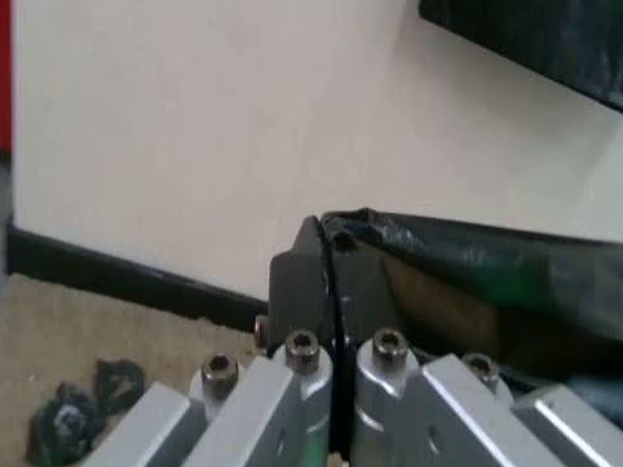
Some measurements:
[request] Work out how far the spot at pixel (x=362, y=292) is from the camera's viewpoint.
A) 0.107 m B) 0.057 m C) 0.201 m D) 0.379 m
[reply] A
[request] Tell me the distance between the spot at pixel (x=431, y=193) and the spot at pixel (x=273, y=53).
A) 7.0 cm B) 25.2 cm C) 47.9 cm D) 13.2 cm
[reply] B
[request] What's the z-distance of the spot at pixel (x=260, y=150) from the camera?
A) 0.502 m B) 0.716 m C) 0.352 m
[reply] A
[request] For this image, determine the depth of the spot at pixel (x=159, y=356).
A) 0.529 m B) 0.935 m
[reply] A
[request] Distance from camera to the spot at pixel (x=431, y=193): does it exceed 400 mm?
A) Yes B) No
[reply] A
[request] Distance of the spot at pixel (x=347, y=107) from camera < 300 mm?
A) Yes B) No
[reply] B
